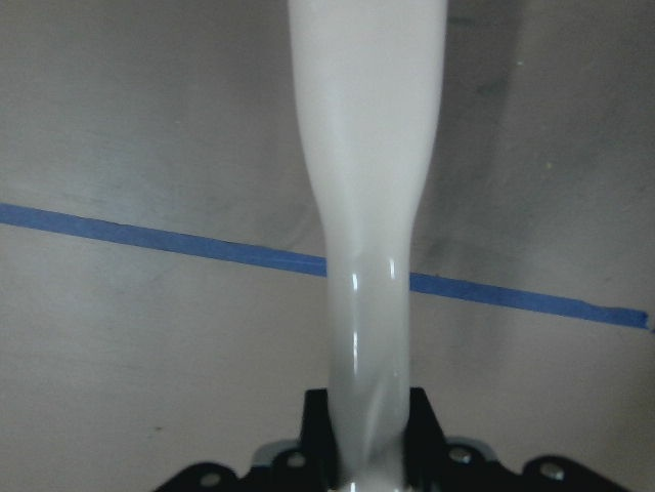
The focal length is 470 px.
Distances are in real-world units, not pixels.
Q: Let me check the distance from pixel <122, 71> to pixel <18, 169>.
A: about 6.7 cm
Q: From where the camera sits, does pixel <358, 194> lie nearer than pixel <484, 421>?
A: yes
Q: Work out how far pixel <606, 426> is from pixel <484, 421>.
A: about 7.2 cm
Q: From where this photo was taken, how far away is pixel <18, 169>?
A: about 21.4 cm
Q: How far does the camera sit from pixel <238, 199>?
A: about 22.2 cm
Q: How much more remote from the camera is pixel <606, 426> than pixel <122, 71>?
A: about 6.9 cm
